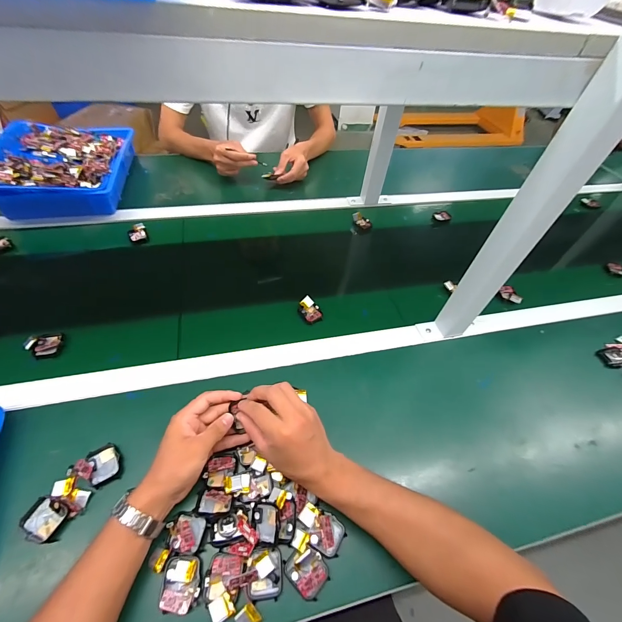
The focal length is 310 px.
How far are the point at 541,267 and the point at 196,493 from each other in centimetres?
159.7

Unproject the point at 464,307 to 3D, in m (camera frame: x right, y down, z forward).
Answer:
(0.250, -0.006, 0.500)

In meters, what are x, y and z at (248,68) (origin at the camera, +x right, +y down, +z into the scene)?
(-0.047, -0.180, 0.227)

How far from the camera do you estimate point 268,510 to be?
366 millimetres

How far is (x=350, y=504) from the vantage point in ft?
1.11

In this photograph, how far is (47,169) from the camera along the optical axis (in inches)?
25.40

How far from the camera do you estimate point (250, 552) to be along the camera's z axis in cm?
33.9

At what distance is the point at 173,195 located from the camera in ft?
2.50

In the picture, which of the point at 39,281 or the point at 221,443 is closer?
the point at 221,443

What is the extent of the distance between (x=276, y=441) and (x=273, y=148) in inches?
37.57

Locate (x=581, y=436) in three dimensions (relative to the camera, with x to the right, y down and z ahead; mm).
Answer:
(402, 187, 456)

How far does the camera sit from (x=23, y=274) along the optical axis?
983mm

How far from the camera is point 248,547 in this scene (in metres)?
0.34

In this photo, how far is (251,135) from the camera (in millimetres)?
984

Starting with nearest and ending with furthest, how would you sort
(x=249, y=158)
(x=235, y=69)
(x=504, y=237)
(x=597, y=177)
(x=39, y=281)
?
(x=235, y=69) → (x=504, y=237) → (x=249, y=158) → (x=39, y=281) → (x=597, y=177)

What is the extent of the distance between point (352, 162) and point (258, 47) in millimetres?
782

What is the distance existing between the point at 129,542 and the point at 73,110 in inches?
95.70

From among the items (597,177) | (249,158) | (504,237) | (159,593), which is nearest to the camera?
(159,593)

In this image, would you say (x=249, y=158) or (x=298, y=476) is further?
(x=249, y=158)

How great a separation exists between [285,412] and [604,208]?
4.169 ft

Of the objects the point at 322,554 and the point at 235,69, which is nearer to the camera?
the point at 235,69

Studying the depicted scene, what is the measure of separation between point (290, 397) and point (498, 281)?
345mm

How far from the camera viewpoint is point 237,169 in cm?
78.9
